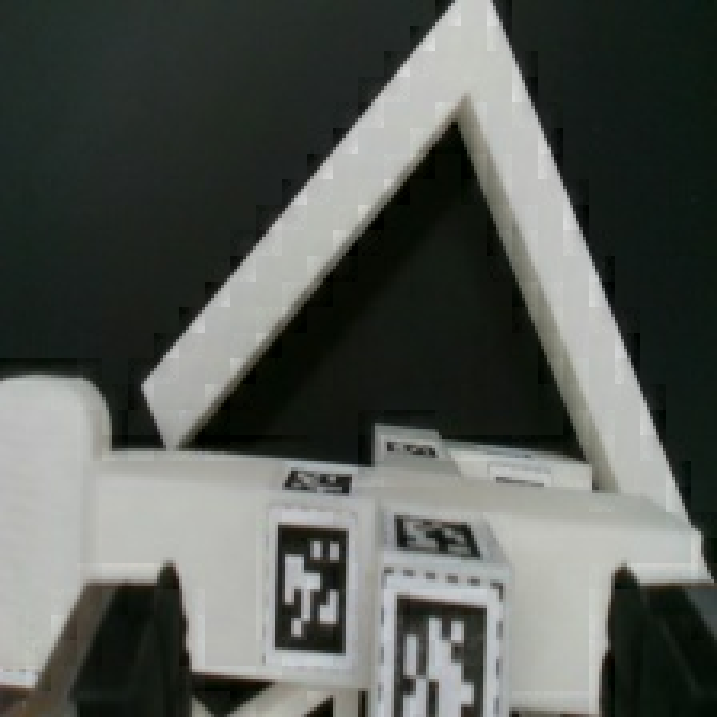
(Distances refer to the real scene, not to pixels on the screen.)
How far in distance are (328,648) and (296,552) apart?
0.02 m

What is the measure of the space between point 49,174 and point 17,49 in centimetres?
3.7

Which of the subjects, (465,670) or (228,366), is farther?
(228,366)

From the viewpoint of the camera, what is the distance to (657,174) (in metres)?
0.24

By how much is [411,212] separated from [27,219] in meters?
0.18

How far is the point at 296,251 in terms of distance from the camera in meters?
0.21

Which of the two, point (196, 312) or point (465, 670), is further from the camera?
point (196, 312)

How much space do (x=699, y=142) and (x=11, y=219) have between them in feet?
1.06

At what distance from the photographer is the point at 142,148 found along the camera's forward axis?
239 mm

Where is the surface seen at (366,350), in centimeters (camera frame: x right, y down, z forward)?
(0.1, -0.1, 24.0)

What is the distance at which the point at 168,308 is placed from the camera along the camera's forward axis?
24.1 cm

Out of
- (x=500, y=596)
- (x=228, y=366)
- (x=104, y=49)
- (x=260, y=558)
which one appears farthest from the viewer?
(x=104, y=49)

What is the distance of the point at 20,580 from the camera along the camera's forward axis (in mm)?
152

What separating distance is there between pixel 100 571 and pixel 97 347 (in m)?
0.12

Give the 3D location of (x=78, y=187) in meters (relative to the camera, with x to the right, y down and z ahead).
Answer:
(-0.135, -0.044, 0.240)

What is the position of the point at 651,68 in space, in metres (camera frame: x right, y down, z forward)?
(0.134, -0.074, 0.236)

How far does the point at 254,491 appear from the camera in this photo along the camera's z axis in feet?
0.46

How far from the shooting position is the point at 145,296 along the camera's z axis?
9.48 inches

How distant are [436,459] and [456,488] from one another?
3.4 cm

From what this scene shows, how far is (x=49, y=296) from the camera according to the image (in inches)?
9.49

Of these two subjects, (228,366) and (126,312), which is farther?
(126,312)

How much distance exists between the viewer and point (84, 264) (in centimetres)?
24.1

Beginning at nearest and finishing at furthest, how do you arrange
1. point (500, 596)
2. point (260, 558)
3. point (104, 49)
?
point (500, 596) < point (260, 558) < point (104, 49)
